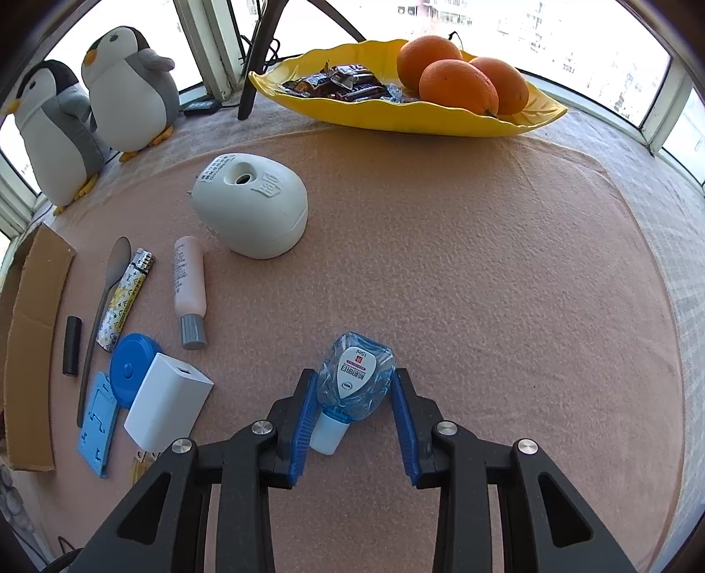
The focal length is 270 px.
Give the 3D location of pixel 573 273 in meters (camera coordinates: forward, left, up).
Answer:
(0.143, -0.153, 0.023)

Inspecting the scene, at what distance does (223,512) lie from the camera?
0.138 feet

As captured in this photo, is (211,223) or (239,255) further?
(239,255)

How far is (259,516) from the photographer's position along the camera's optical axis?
1.73 inches

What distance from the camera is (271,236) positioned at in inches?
5.30

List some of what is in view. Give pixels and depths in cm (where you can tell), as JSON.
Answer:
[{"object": "small clear blue bottle", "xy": [355, 381]}, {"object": "yellow dish", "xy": [441, 121], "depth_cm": 14.8}, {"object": "lighter", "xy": [126, 304], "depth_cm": 14.6}, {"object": "white charger block", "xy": [168, 403], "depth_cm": 9.8}, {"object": "blue holder", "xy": [97, 423]}, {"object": "pink tube", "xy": [190, 289], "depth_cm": 13.4}]

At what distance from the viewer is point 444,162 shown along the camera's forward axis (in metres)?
0.183

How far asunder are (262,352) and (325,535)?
0.339ft

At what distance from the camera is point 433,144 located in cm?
19.3

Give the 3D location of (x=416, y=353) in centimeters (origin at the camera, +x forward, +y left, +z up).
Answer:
(13.3, -3.1, -2.4)

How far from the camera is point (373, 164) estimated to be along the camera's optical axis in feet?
0.604

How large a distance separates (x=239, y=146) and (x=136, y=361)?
7.92 inches

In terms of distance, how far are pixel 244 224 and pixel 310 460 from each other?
122mm

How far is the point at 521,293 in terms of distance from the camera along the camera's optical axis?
14.0cm

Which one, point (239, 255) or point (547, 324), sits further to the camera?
point (239, 255)

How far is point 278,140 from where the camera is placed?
0.204m

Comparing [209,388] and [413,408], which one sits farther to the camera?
[209,388]

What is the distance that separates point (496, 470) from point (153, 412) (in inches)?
5.44
